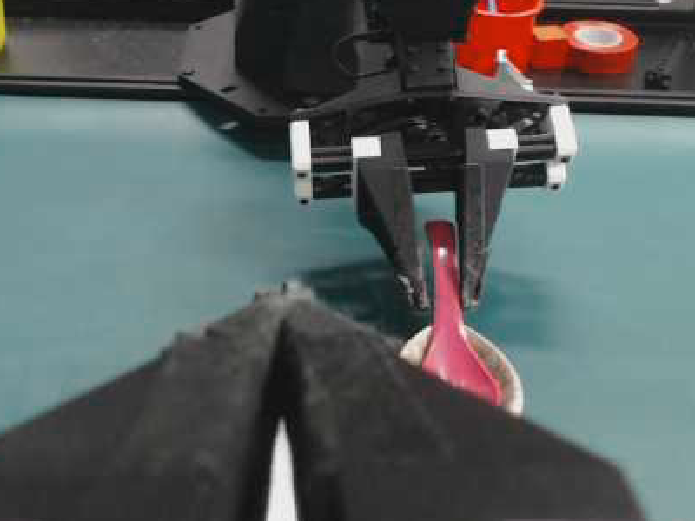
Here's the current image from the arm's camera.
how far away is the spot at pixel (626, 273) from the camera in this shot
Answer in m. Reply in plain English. Seen from the camera, the spot at pixel (626, 273) lies at a depth of 0.660 metres.
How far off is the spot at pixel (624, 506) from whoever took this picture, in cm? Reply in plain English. Measured from the camera, the spot at pixel (624, 506) is 6.9 centimetres away.
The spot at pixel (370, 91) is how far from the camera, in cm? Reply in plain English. The spot at pixel (370, 91) has a depth from the camera of 57.9 centimetres.
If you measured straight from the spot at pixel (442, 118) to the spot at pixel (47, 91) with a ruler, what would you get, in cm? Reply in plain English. The distance of the spot at pixel (442, 118) from the spot at pixel (47, 91) is about 35.3 centimetres.
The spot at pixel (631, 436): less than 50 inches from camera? Yes.
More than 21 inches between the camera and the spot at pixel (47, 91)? Yes.
